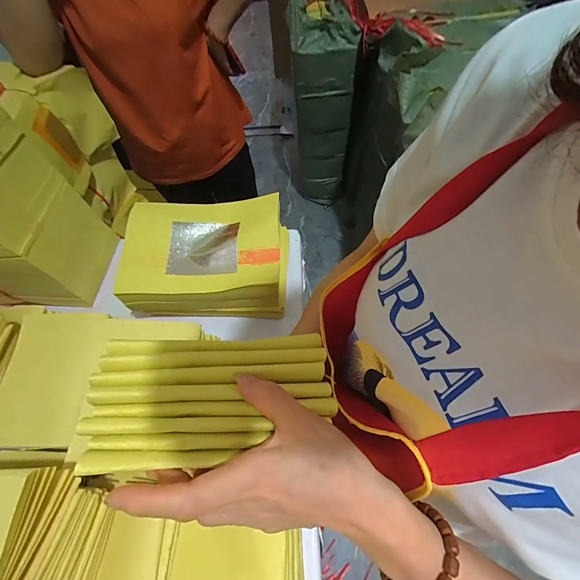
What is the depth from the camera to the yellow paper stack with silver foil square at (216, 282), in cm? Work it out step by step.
Opposite edges: (120, 255), (288, 255)
Actual span across the line of sight ≈ 26.6 cm
Apparent span = 288 − 120 = 168 px
Focal length ≈ 300 px
Distance = focal length × actual span ÷ apparent span = 300 × 26.6 ÷ 168 = 47.5 cm
